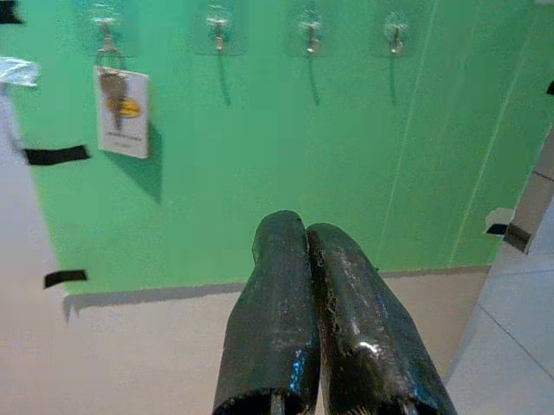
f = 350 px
### the depth at pixel (282, 263)?
[a] 1 inch [b] 3 inches
b

### How much distance separates the camera from the keys located at (120, 109)?
[a] 7 inches [b] 12 inches [c] 34 inches [d] 21 inches
b

### Camera-to-pixel (164, 52) range?
[a] 7 inches [b] 12 inches
b

### Range to pixel (288, 187)?
[a] 8 inches [b] 15 inches
b

